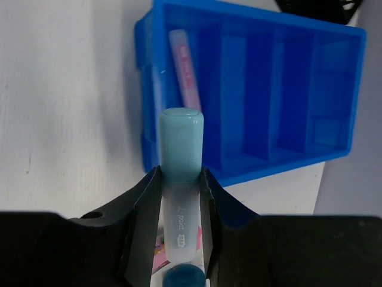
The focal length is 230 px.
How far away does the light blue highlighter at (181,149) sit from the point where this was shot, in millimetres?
About 128 mm from the camera.
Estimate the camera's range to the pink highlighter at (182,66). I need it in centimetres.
The pink highlighter at (182,66) sits about 28.8 cm away.
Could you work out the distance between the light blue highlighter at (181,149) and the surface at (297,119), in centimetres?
~30.0 cm
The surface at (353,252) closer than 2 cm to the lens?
no
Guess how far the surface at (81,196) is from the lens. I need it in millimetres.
I'd estimate 284 mm.
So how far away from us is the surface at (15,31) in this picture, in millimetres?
Maybe 225 mm.
